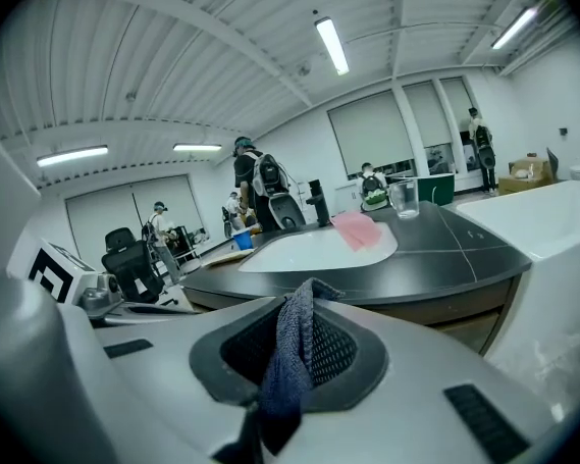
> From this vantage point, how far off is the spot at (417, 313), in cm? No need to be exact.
16 cm.
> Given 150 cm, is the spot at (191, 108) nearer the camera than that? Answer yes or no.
No.
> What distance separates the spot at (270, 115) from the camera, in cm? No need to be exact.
309 cm.
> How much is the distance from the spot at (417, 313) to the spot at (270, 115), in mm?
4144 mm.
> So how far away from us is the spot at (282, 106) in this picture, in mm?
2838 mm.
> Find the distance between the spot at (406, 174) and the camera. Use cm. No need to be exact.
279 cm.
